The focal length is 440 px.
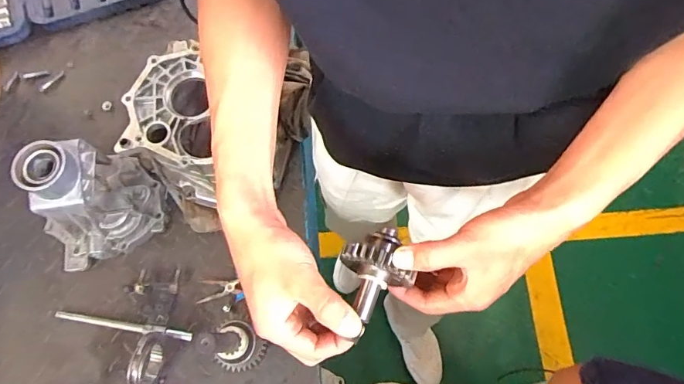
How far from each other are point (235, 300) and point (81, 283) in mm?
267

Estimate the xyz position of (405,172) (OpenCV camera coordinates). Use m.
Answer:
(0.073, -0.022, 0.511)

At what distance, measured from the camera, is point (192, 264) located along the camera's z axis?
2.300ft

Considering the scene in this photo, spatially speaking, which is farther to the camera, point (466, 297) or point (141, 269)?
point (141, 269)

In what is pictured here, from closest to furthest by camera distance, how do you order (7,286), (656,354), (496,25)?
(496,25), (7,286), (656,354)

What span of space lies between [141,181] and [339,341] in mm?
539

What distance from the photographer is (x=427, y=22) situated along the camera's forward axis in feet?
0.988

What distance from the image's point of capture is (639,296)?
1408 mm

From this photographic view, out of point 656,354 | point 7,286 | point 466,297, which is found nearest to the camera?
point 466,297

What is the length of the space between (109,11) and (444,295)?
2.772 feet

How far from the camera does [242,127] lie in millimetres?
358

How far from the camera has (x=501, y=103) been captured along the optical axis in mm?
379

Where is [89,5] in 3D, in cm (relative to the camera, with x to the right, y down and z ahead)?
(-49.0, -36.1, 84.6)

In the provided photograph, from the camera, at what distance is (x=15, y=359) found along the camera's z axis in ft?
2.174

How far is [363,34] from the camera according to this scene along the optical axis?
0.314 meters

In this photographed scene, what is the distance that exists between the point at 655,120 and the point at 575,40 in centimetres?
7.8

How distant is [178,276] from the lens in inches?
26.97

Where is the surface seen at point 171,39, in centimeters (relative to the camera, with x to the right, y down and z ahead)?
(-32.9, -29.3, 84.1)

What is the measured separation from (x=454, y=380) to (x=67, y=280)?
0.995 metres

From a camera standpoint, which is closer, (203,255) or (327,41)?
(327,41)

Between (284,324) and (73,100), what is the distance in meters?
0.718

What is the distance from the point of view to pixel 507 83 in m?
0.354

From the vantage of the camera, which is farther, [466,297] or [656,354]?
[656,354]
